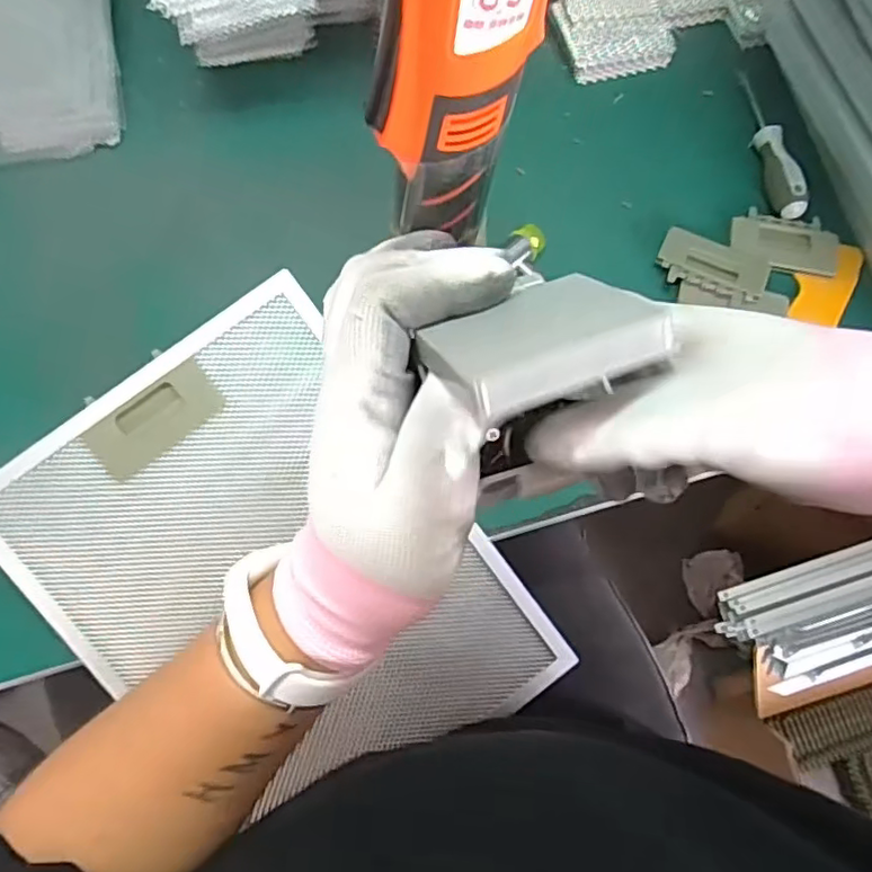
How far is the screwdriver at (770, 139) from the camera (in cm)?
58.1
